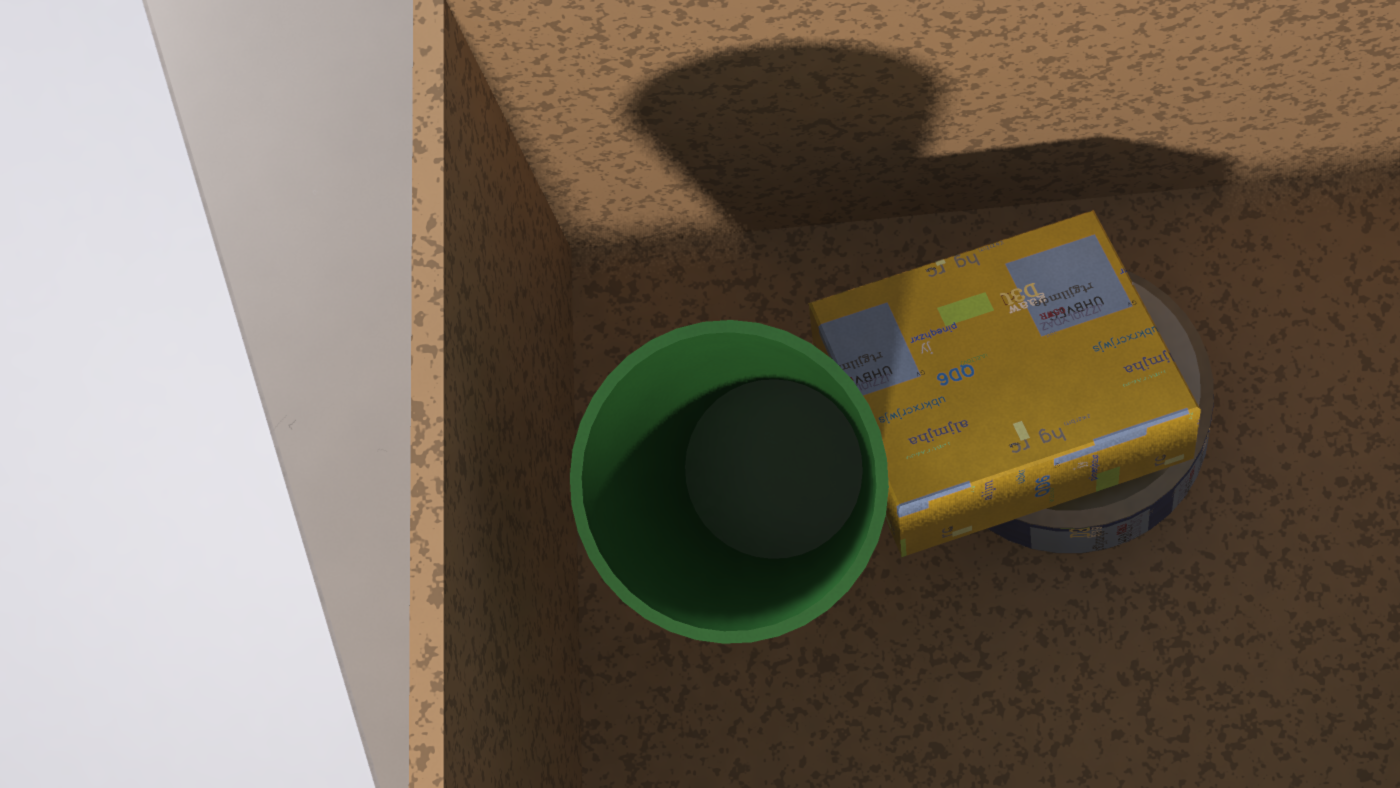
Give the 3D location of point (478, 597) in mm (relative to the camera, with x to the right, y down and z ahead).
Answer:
(-56, 52, 594)

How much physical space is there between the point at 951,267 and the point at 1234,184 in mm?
122

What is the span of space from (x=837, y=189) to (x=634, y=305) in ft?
0.25

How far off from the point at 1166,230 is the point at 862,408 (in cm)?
21.2

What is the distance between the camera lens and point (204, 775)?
1.48 m

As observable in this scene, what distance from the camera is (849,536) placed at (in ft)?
2.01

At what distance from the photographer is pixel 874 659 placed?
708 mm

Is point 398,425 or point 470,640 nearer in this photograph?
point 470,640

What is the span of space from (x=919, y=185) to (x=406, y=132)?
18.2 cm

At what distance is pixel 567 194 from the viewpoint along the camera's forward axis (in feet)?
2.40

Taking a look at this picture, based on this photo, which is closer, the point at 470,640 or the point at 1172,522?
the point at 470,640

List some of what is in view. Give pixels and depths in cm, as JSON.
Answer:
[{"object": "cup", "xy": [729, 481], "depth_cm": 64.9}]

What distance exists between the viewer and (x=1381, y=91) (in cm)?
68.7

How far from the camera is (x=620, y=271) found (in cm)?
76.5

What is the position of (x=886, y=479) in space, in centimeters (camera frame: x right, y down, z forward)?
(4.5, 2.1, 56.7)

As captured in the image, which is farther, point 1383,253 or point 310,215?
point 310,215

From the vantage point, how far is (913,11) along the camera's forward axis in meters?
0.63

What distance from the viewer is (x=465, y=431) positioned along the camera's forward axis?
1.956 ft
